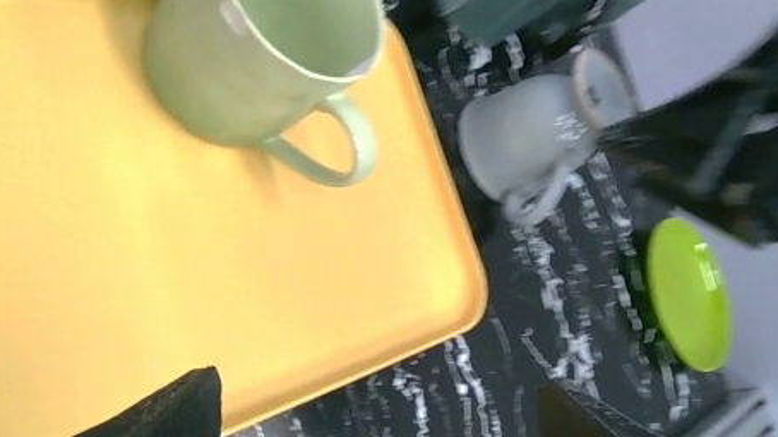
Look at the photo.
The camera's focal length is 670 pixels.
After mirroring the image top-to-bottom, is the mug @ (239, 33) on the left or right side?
left
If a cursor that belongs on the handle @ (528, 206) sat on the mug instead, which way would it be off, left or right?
left
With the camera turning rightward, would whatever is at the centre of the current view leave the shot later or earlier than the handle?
earlier
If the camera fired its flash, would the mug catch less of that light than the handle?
no
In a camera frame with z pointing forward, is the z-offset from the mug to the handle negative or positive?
positive
